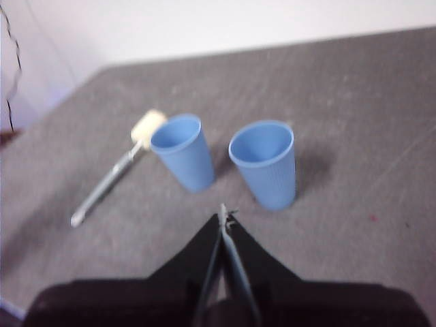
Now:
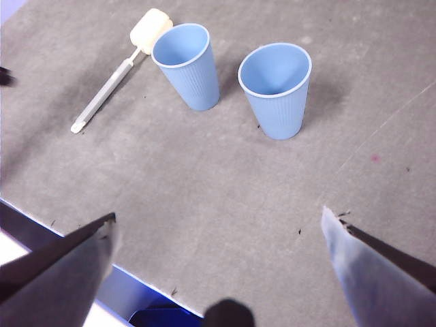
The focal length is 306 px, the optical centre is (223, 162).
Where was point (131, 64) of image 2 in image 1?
[131, 158]
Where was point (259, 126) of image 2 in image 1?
[254, 198]
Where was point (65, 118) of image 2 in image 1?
[65, 212]
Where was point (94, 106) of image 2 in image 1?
[94, 197]
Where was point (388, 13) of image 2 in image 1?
[357, 96]
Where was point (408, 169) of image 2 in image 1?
[407, 225]
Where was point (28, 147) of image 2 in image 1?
[26, 243]
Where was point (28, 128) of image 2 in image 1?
[28, 225]
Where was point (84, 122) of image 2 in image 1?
[83, 212]
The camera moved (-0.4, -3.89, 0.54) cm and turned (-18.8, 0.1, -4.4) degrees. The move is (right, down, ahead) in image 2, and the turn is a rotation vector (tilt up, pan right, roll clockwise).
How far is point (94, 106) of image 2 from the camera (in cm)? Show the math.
Same point in image 1: (94, 197)
Lens distortion: small
With the camera's turn undone = (94, 197) rotated by (18.8, -0.1, 4.4) degrees = (92, 85)
Shift in y = 85 - 106 = -21 px
Pixels from centre = 85 - 162 = -77 px
Depth = (focal length * move down - pixels from centre * move ahead) / shift = (306 * (-3.89) - (-77) * 0.54) / (-21) = (-1190.34 - (-41.58)) / (-21) = -1148.76 / (-21) = 54.7 cm
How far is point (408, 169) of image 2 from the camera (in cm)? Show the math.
Same point in image 1: (407, 225)
Lens distortion: small
With the camera's turn undone = (407, 225) rotated by (18.8, -0.1, 4.4) degrees = (401, 137)
Shift in y = 137 - 169 = -32 px
Pixels from centre = 137 - 162 = -25 px
Depth = (focal length * move down - pixels from centre * move ahead) / shift = (306 * (-3.89) - (-25) * 0.54) / (-32) = (-1190.34 - (-13.5)) / (-32) = -1176.84 / (-32) = 36.8 cm
